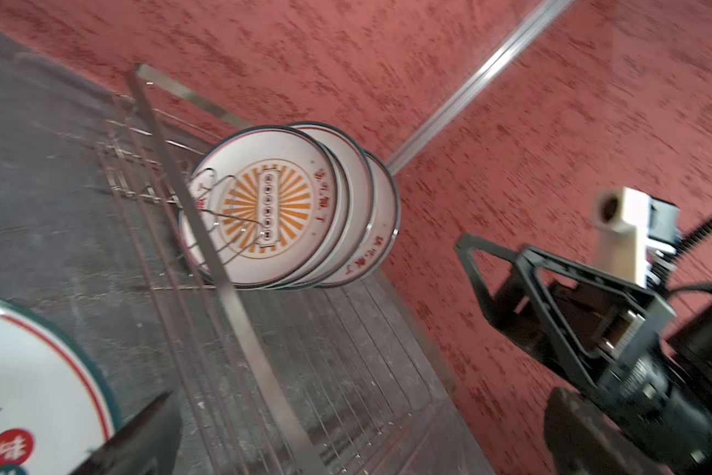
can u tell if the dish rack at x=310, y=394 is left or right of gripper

left

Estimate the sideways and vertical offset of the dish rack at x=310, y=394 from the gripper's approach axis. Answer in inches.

left by 2.2 in, down by 11.1 in

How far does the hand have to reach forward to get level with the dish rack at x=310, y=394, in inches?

~8.6 in

